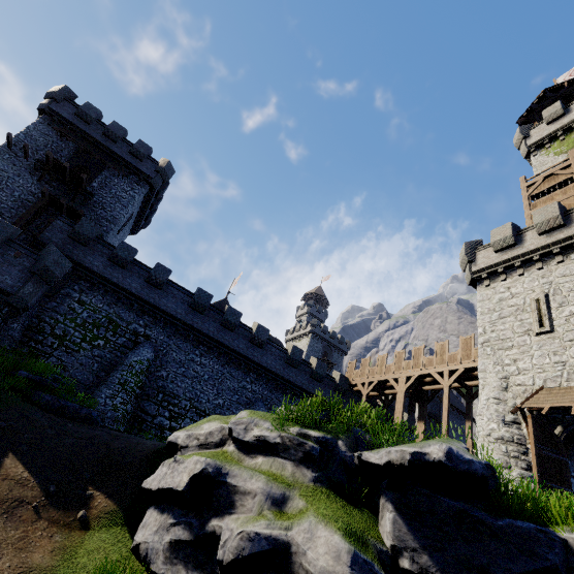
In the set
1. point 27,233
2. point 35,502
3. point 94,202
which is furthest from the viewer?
point 94,202

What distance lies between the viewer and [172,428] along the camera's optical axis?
929 inches

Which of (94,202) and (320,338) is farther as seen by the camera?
(320,338)

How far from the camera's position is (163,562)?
7.79m

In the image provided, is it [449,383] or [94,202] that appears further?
[94,202]

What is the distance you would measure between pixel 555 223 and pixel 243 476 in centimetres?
2194

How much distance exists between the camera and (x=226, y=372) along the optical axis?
89.4 ft

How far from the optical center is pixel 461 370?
23786 mm

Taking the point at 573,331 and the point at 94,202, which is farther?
the point at 94,202

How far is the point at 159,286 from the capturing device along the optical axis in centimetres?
2566

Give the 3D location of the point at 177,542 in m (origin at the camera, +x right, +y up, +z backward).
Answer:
(-2.64, -6.10, -7.82)

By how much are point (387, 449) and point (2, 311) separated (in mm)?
21552

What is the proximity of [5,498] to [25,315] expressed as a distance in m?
14.1

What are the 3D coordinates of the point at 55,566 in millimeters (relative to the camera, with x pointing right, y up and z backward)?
(-6083, -7322, -8515)

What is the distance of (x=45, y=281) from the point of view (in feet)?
64.2

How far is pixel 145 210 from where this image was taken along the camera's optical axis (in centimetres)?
3446

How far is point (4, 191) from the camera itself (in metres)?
24.2

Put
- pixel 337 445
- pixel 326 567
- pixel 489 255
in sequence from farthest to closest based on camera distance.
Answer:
1. pixel 489 255
2. pixel 337 445
3. pixel 326 567

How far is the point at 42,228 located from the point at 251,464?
2291cm

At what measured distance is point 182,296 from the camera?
87.8ft

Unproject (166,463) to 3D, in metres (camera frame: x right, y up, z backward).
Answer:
(-3.50, -5.10, -9.48)

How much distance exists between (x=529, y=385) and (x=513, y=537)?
497 inches

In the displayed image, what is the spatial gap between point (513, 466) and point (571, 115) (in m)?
29.1
